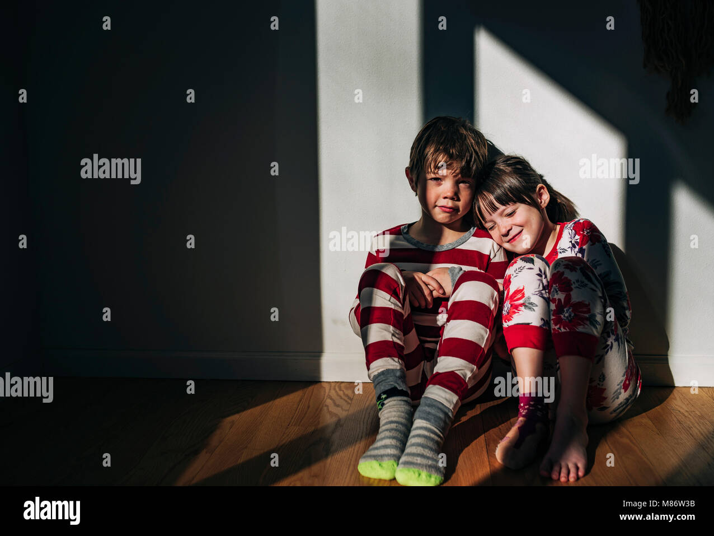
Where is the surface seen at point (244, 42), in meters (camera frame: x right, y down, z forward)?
(-0.34, -0.68, 1.68)

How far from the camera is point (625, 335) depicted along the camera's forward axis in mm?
1462

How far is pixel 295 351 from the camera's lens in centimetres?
179

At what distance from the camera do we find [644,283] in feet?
5.47

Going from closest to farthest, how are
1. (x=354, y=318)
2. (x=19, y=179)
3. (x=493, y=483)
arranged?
(x=493, y=483) → (x=354, y=318) → (x=19, y=179)

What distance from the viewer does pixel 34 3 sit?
173cm

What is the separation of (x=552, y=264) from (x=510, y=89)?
567mm

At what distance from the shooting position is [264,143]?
1.71 m

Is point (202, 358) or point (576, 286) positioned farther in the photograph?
point (202, 358)

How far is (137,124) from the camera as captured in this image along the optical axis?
1.74 m

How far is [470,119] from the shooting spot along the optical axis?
1.65m

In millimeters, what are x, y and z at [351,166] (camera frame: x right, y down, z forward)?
(-16, -308, 1699)

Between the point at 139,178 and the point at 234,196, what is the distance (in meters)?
0.31

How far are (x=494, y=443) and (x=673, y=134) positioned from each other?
1.03 m

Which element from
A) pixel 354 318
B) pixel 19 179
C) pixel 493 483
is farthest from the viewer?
pixel 19 179

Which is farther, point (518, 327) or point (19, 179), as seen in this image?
point (19, 179)

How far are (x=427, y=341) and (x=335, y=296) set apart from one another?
36 cm

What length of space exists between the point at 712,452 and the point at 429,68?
1.23m

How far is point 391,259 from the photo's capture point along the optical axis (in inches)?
62.5

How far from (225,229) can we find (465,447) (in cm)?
97

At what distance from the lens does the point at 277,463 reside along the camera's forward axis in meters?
1.27

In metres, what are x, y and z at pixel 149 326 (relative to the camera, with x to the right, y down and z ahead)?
(-0.67, 0.19, 1.81)

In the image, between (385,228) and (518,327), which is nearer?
(518,327)
